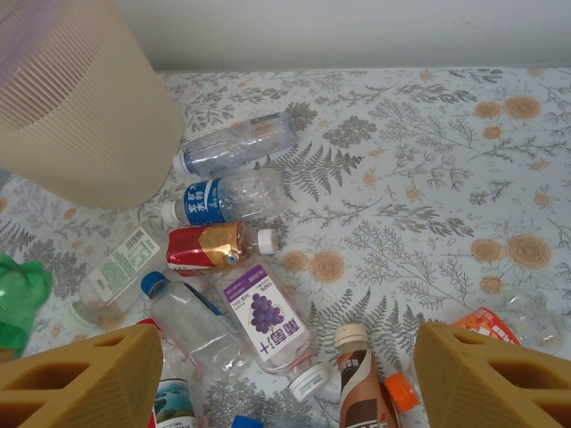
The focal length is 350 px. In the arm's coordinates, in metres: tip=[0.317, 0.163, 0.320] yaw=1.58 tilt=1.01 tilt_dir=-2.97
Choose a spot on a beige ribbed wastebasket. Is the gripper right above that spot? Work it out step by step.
Beige ribbed wastebasket: at (92, 127)
Going straight down, the gripper lands at: (364, 392)
Error right in the picture ≈ -0.273 m
Error up in the picture ≈ 0.279 m
Picture right, in the arm's axes = (cos(yaw), sin(yaw)) = (cos(1.58), sin(1.58)) = (-0.009, 1.000)
Picture up, in the arm's axes = (-sin(yaw), cos(yaw)) = (-1.000, -0.009)
Move = error right · picture right + error up · picture up = -0.273 · (-0.009, 1.000) + 0.279 · (-1.000, -0.009) = (-0.277, -0.276) m
Goal = tip + move = (0.317, 0.163) + (-0.277, -0.276) = (0.040, -0.113) m
Length of the move = √((-0.277)² + (-0.276)²) = 0.391 m
Lined up (within 0.02 m)? 0.391 ≥ 0.02, so no
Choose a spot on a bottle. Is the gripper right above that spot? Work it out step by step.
Bottle: at (248, 140)
Going straight down, the gripper lands at: (364, 392)
Error right in the picture ≈ -0.121 m
Error up in the picture ≈ 0.315 m
Picture right, in the arm's axes = (cos(yaw), sin(yaw)) = (cos(1.58), sin(1.58)) = (-0.009, 1.000)
Picture up, in the arm's axes = (-sin(yaw), cos(yaw)) = (-1.000, -0.009)
Move = error right · picture right + error up · picture up = -0.121 · (-0.009, 1.000) + 0.315 · (-1.000, -0.009) = (-0.314, -0.124) m
Goal = tip + move = (0.317, 0.163) + (-0.314, -0.124) = (0.003, 0.039) m
Length of the move = √((-0.314)² + (-0.124)²) = 0.338 m
Lined up (within 0.02 m)? 0.338 ≥ 0.02, so no
